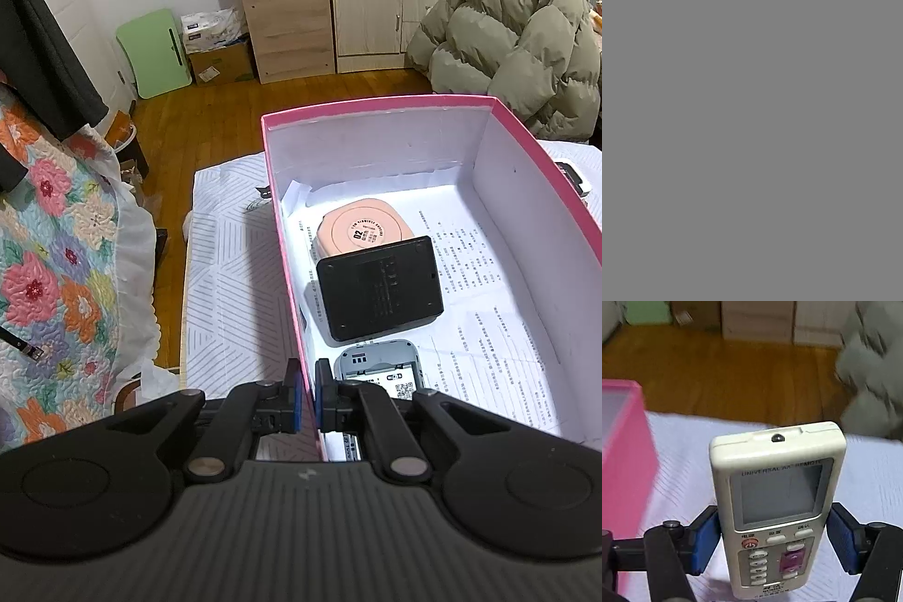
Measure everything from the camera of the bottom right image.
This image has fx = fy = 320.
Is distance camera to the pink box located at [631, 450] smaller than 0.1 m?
No.
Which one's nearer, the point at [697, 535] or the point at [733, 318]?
The point at [697, 535].
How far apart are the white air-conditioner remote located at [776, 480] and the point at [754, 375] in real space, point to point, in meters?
About 1.70 m.
